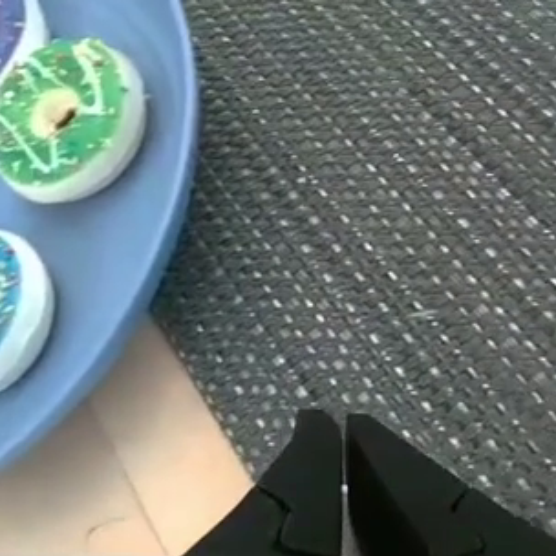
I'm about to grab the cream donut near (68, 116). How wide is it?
I'd put it at 5 cm.
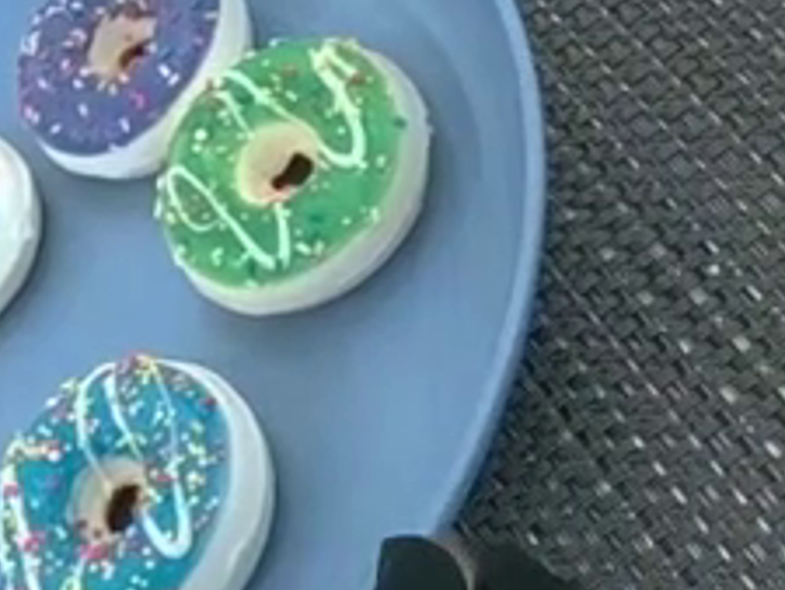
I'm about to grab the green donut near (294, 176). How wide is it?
I'd put it at 5 cm.
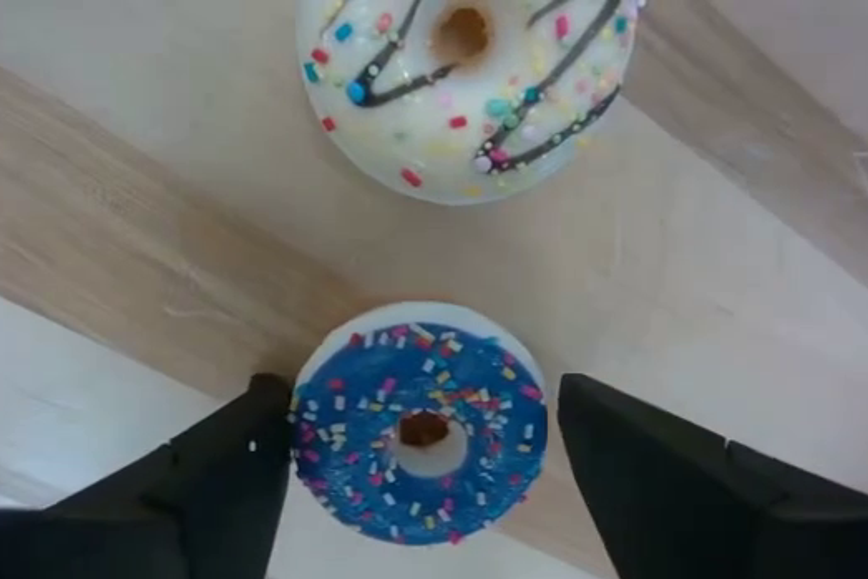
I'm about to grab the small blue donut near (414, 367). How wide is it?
I'd put it at 4 cm.
